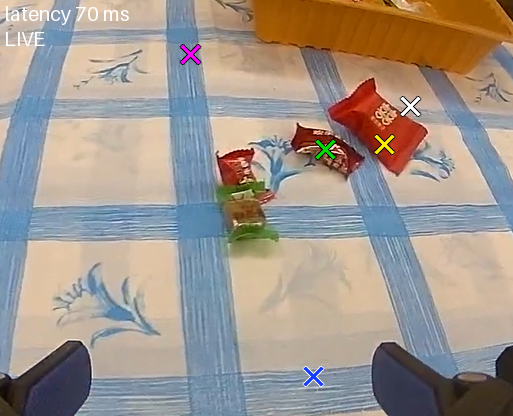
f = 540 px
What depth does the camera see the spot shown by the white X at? Roughly 44.2 cm.
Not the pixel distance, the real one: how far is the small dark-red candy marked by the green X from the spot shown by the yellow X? Roughly 4.8 cm.
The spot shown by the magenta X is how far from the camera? Roughly 44.6 cm.
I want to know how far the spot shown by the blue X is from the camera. Roughly 26.4 cm.
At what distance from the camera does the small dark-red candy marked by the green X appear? Roughly 36.4 cm.
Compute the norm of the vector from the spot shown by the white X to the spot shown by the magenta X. Roughly 19.3 cm.
